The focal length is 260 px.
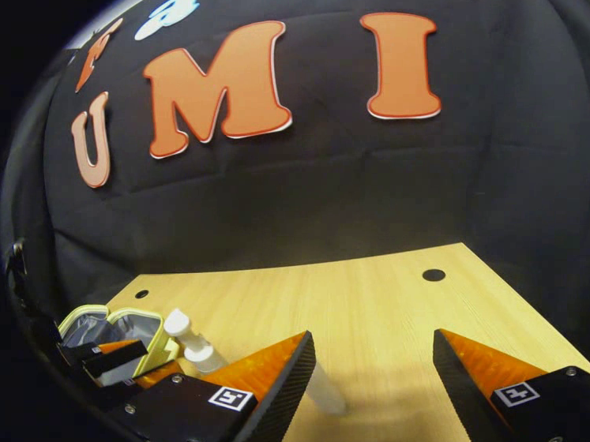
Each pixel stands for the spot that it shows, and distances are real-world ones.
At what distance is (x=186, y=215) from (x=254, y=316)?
1.097 feet

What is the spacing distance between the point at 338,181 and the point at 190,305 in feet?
1.609

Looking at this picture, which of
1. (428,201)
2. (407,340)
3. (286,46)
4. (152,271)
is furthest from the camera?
(152,271)

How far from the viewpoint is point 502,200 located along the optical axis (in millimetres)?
495

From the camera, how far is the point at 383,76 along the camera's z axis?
419mm

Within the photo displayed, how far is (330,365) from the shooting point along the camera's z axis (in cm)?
32.6

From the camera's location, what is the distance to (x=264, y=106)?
1.569ft

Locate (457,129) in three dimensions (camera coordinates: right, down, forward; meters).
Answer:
(0.348, -0.242, 0.448)

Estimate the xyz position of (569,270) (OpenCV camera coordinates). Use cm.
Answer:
(69.2, 15.2, 35.2)

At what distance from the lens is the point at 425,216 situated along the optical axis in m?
0.562

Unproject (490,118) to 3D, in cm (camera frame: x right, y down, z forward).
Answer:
(43.5, -28.5, 41.8)

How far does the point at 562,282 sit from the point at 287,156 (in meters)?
0.813

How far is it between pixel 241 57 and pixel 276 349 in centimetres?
56.7

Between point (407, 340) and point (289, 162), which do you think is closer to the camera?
point (407, 340)

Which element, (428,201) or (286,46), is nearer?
(286,46)

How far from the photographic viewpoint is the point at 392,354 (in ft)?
1.021

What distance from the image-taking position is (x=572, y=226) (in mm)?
335

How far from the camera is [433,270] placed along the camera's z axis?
19.64 inches

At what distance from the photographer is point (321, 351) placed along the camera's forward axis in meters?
0.361

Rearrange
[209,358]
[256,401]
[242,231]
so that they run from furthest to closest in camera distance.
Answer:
[242,231]
[209,358]
[256,401]

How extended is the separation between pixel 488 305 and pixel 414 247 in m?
0.293

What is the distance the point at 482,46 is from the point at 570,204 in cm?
50.1

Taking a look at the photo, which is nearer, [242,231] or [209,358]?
[209,358]
